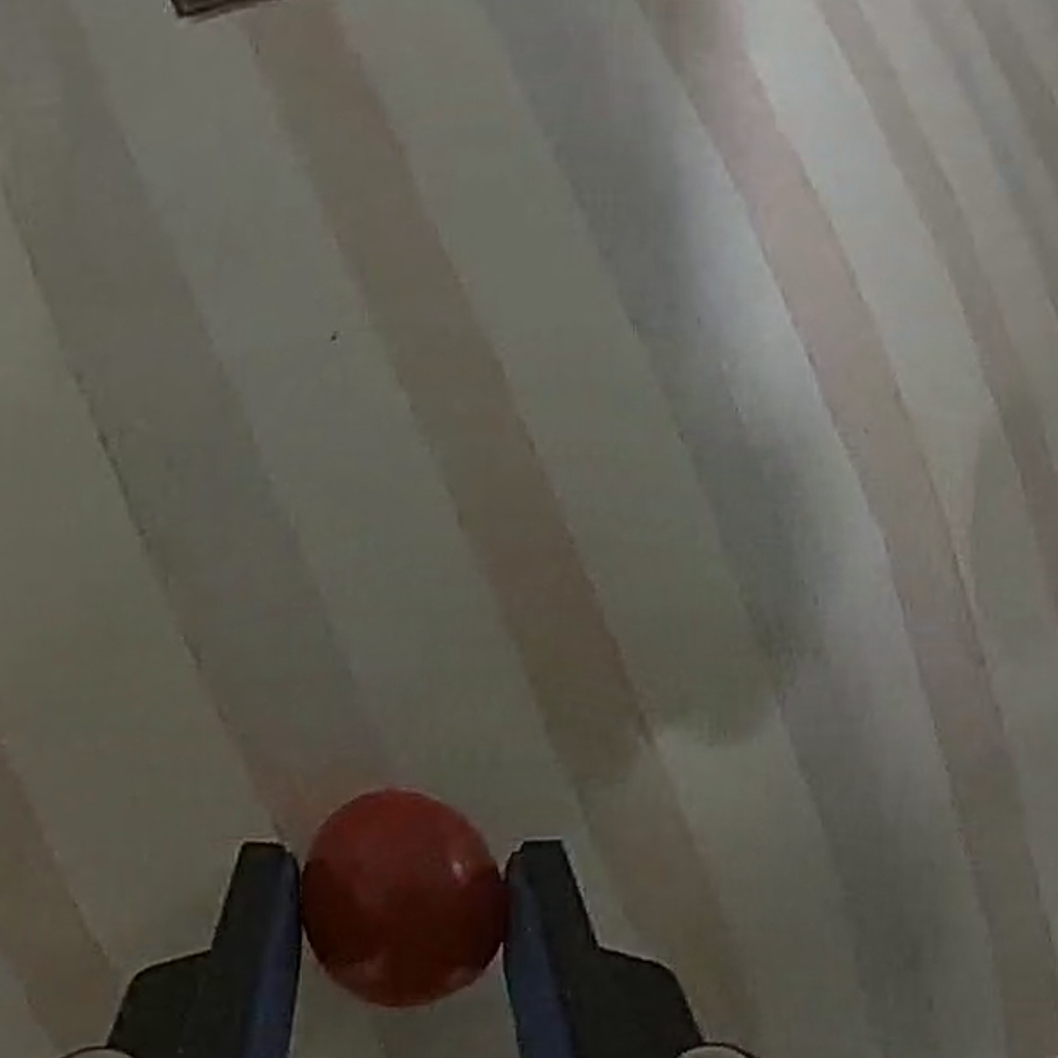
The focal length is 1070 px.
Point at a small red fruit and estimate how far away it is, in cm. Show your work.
Location: (399, 899)
Endpoints: (350, 800), (447, 994)
Size in pixels = sqrt((447 - 350)^2 + (994 - 800)^2) = 217 px
Actual size ≈ 2.6 cm
Depth = focal length * actual size / size in pixels = 1070 * 2.6 / 217 = 12.8 cm
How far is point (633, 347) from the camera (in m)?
0.15
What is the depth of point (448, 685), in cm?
14.3
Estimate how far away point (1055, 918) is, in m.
0.17
